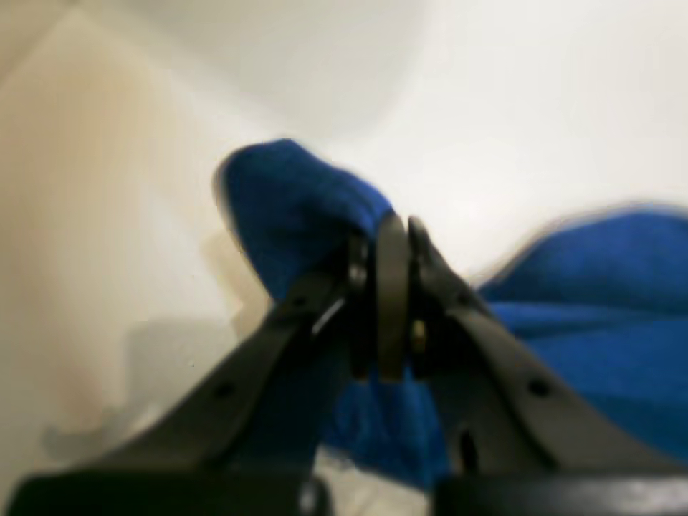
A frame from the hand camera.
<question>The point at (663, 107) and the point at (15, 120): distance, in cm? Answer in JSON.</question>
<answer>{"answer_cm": 34.6}</answer>
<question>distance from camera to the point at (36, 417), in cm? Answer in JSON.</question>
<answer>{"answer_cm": 20.4}</answer>
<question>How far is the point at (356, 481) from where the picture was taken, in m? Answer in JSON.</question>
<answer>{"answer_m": 0.183}</answer>
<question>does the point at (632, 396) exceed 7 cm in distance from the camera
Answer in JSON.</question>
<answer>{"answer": true}</answer>
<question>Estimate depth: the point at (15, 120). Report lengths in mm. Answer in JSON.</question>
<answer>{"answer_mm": 220}</answer>
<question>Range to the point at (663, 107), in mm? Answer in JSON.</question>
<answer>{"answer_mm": 195}</answer>
